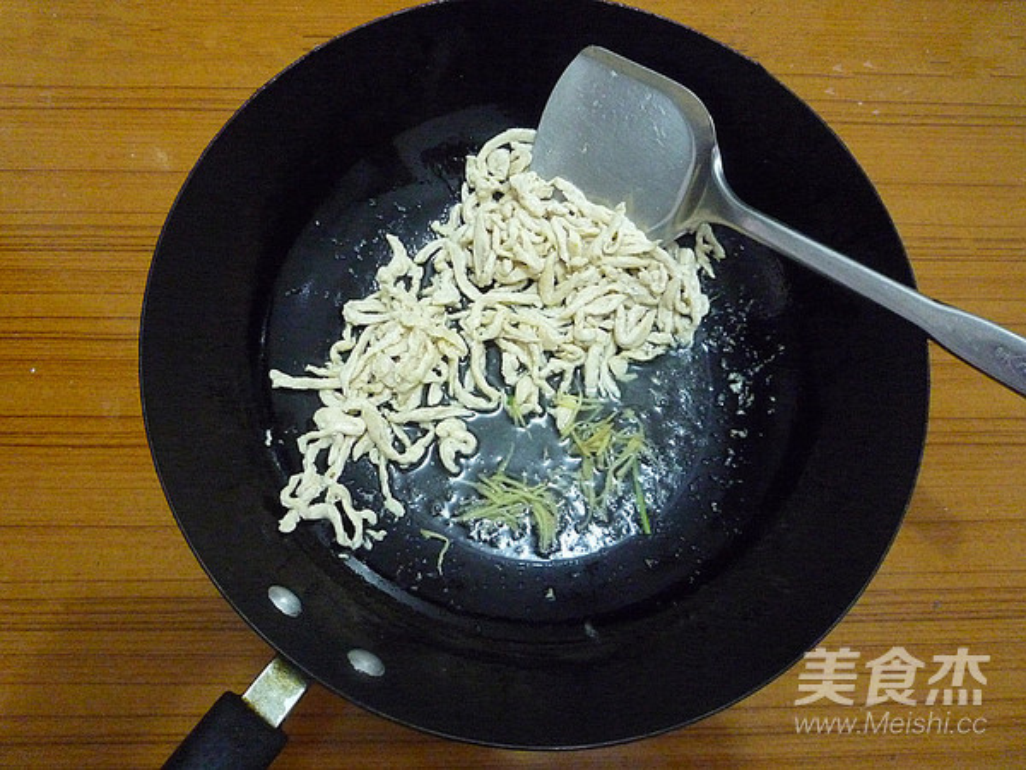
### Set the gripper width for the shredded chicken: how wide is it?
10.0 cm

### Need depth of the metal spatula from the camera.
37.6 cm

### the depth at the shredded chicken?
39.4 cm

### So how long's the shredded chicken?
20.6 cm

